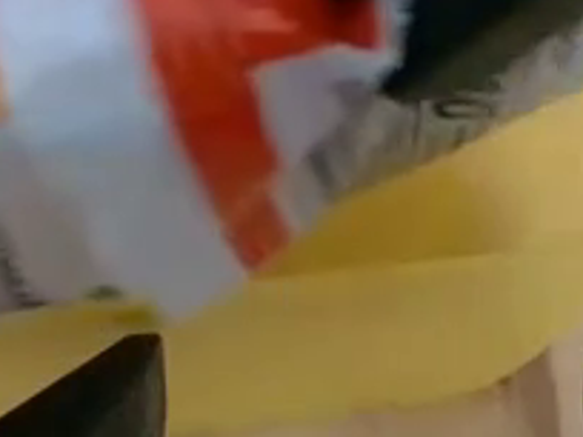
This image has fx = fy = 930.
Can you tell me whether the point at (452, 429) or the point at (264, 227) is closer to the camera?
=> the point at (264, 227)
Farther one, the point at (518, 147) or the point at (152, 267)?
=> the point at (518, 147)
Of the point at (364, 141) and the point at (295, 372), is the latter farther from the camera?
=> yes
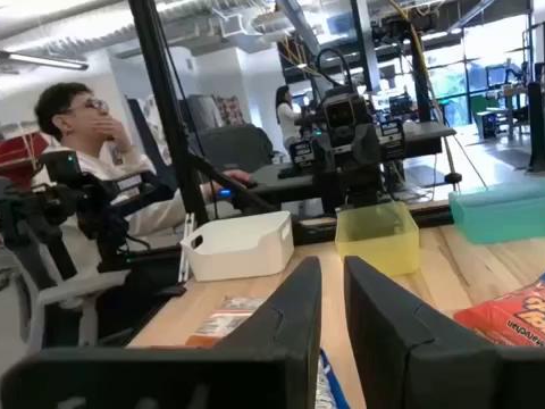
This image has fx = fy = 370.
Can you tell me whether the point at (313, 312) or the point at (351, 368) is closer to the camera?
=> the point at (313, 312)
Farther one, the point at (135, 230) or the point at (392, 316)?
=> the point at (135, 230)
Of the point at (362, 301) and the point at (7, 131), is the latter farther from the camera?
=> yes
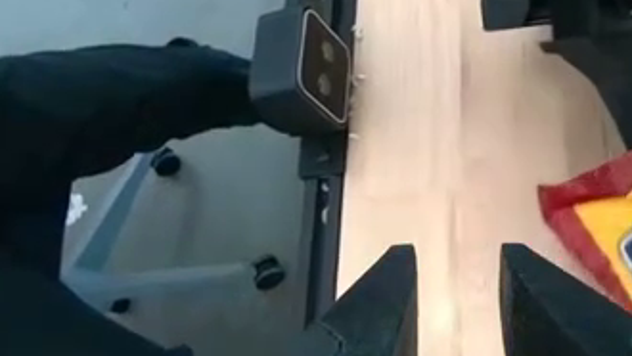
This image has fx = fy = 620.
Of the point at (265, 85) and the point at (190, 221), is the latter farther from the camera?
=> yes
